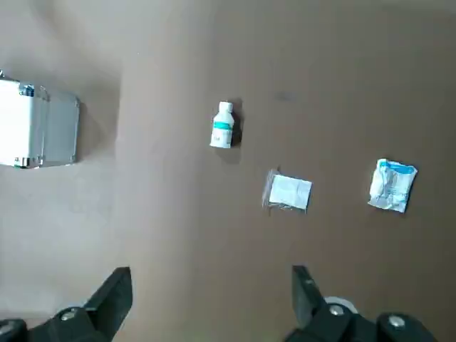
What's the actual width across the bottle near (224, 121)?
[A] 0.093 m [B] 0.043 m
B
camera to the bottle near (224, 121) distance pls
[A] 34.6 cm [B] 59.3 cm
B
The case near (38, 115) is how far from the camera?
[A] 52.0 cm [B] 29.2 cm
A
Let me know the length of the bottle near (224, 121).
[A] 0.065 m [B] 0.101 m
B
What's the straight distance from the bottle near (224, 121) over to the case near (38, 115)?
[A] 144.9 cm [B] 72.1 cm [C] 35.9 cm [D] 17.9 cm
C
